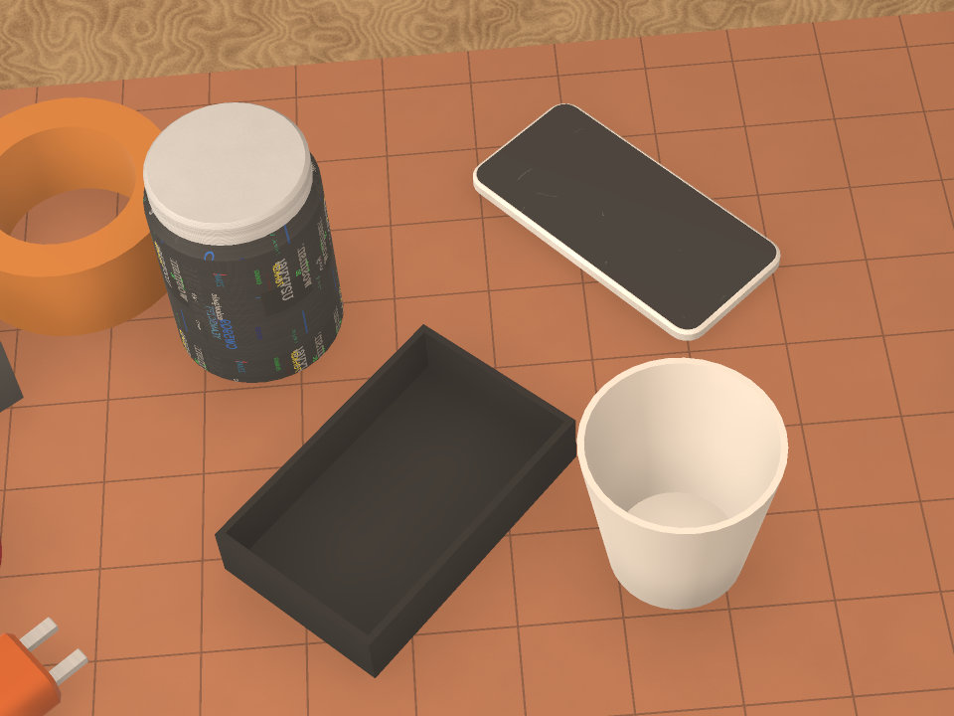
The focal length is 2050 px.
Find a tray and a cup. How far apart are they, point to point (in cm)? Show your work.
Tray: pixel (397, 498), depth: about 95.0 cm
Cup: pixel (681, 475), depth: about 93.4 cm
Gap in the image plane: about 13.0 cm
Depth gap = 95.0 - 93.4 = 1.6 cm
Distance = sqrt(gap in the image plane^2 + depth gap^2) = sqrt(13.0^2 + 1.6^2) = 13.1 cm
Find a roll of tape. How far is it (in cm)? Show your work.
Location: (97, 263)
Opposite edges: (83, 97), (83, 333)
Size in pixels = 333 - 97 = 236 px
Real size: about 12.4 cm
Depth = focal length * real size / size in pixels = 2050 * 12.4 / 236 = 107.7 cm
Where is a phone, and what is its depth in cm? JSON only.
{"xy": [627, 221], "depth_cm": 103.2}
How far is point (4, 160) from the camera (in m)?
1.03
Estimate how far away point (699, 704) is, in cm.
88.5
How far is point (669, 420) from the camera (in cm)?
90.8
